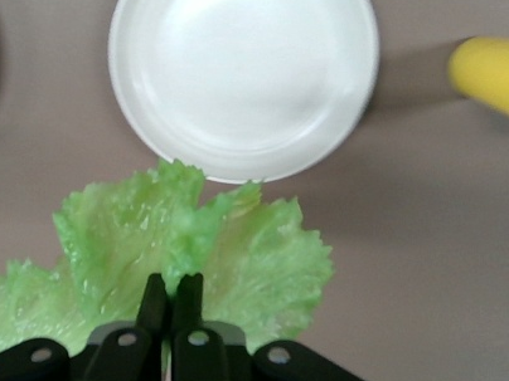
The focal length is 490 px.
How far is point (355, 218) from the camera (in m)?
0.416
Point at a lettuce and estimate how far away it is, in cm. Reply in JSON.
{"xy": [140, 225], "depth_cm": 18.2}
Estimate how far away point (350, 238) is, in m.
0.421
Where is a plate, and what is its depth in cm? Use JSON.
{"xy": [245, 30], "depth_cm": 38.0}
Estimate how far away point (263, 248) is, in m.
0.178
